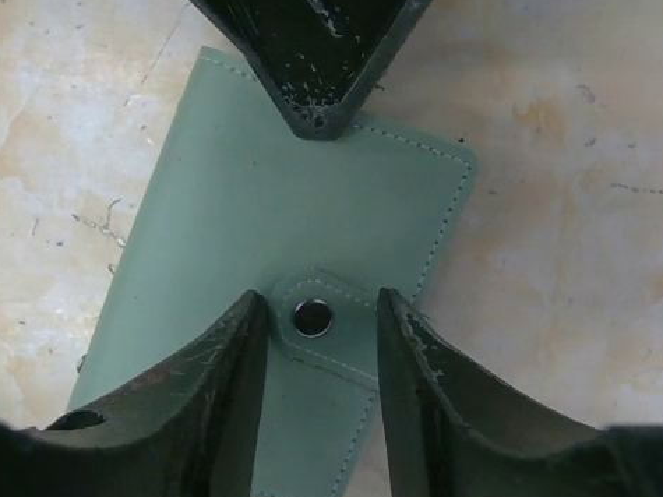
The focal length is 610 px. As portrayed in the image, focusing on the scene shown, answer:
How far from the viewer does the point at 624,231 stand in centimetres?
16.8

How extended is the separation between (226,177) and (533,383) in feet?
0.343

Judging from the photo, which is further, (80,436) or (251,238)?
(251,238)

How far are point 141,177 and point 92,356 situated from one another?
50 millimetres

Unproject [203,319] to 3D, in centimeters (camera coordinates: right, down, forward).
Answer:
(-3.3, 1.8, 15.5)

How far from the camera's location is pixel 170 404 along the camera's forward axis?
3.17 inches

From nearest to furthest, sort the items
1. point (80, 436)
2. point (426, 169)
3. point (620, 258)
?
point (80, 436), point (426, 169), point (620, 258)

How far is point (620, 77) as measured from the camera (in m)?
0.161

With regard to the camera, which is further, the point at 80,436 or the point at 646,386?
the point at 646,386

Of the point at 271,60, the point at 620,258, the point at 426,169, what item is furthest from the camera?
the point at 620,258

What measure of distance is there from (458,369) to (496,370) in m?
0.084

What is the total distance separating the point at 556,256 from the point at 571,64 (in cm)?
5.2

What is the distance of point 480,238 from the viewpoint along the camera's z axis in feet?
0.548

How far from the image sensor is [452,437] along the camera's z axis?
0.068 m

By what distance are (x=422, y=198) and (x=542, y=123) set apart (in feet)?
0.140

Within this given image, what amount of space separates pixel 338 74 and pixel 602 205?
92mm

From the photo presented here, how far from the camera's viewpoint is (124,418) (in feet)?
0.246

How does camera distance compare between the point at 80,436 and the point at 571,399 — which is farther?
the point at 571,399

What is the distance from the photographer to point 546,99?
0.161 m

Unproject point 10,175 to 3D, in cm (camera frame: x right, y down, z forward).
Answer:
(-8.6, -2.0, 16.0)

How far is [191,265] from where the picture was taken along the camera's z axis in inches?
6.04

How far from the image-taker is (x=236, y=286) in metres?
0.153

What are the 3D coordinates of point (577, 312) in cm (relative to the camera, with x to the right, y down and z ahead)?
(7.0, 1.8, 17.2)
